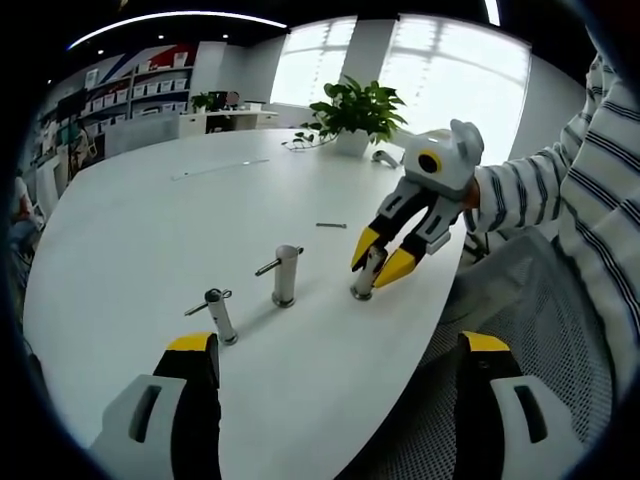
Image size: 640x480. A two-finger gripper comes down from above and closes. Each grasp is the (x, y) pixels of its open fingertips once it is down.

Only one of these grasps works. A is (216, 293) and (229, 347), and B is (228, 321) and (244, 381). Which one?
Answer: A

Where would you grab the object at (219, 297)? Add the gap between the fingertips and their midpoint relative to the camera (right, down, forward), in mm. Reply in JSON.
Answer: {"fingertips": [[178, 322], [252, 320]], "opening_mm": 64, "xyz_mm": [-93, 61, 139]}

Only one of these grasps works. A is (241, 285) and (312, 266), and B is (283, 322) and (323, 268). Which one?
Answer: A

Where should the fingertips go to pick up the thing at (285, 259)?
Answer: [[237, 290], [319, 269]]

